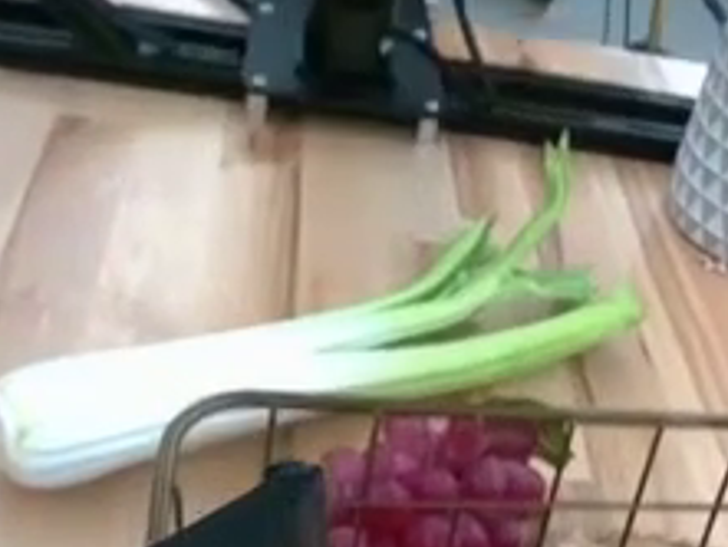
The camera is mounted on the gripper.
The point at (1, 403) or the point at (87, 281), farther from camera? the point at (87, 281)
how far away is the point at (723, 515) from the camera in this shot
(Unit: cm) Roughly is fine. about 46 centimeters
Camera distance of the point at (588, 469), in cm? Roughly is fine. about 47 centimeters
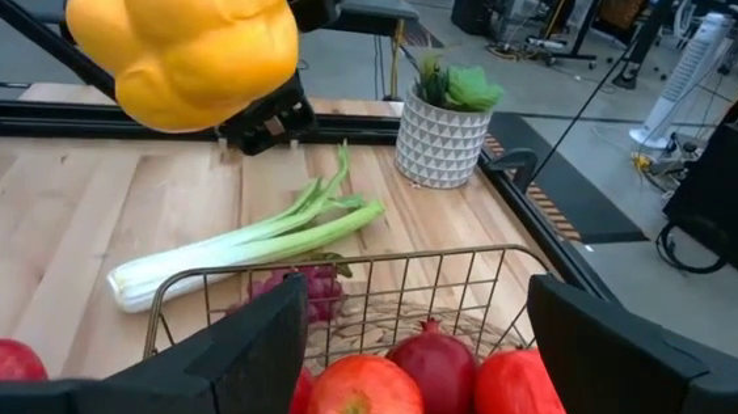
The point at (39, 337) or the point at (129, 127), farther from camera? the point at (129, 127)
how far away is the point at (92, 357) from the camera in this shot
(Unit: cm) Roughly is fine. about 36 centimeters
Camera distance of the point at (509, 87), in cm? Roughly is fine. about 375 centimeters
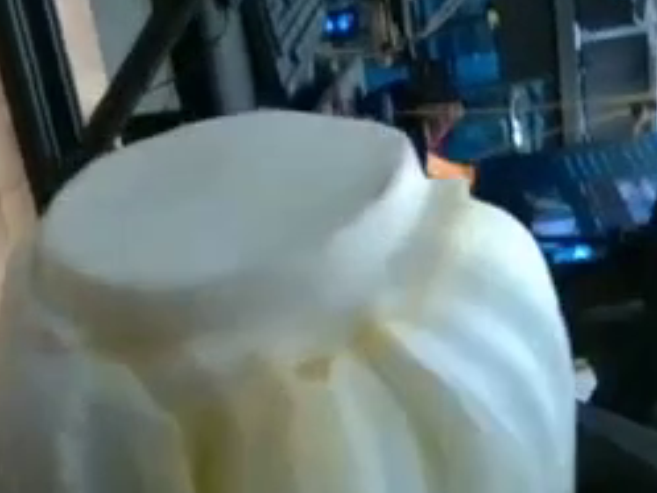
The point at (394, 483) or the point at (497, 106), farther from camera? the point at (497, 106)
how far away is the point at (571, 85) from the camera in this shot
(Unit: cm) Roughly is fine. about 497 centimeters
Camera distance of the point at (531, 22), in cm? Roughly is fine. about 489 centimeters
